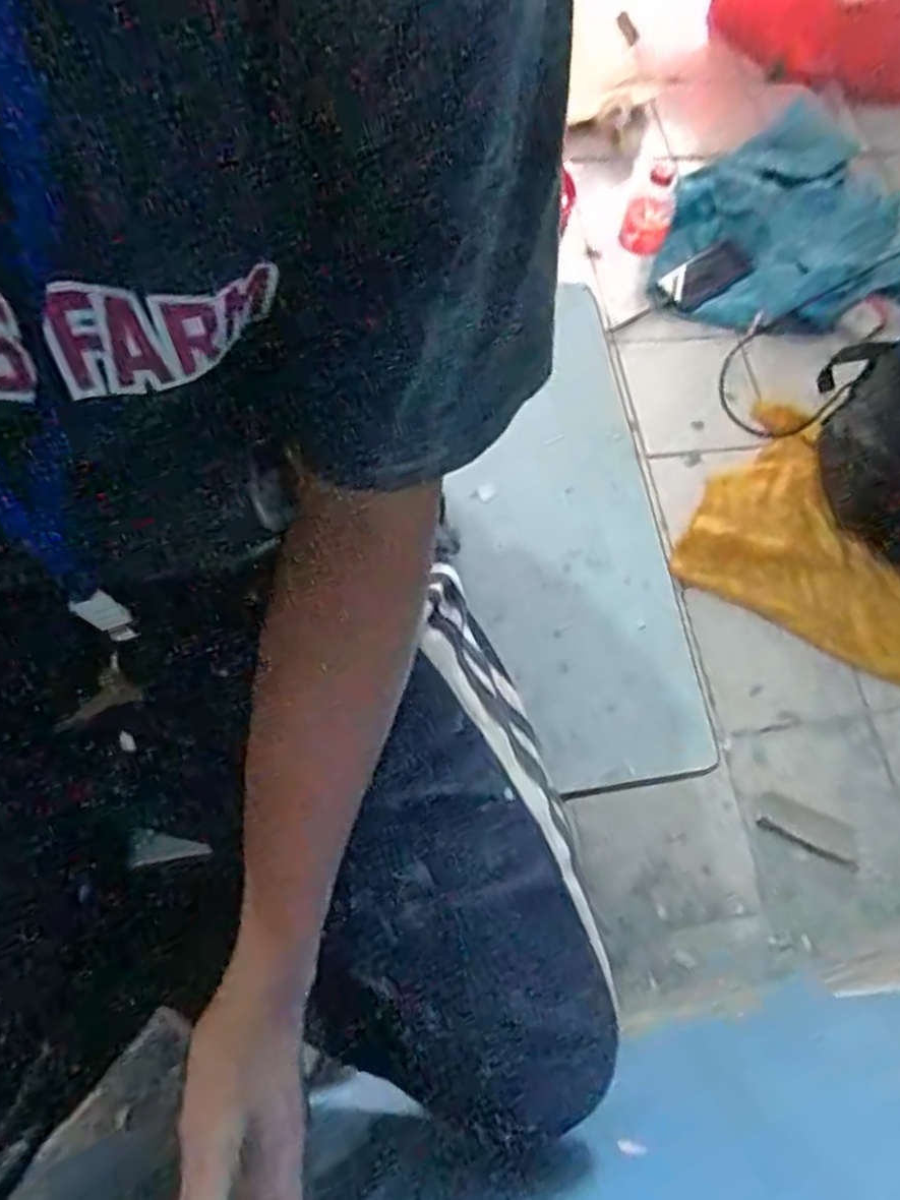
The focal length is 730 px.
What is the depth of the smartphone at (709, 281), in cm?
119.8
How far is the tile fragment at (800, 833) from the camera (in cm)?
85.9
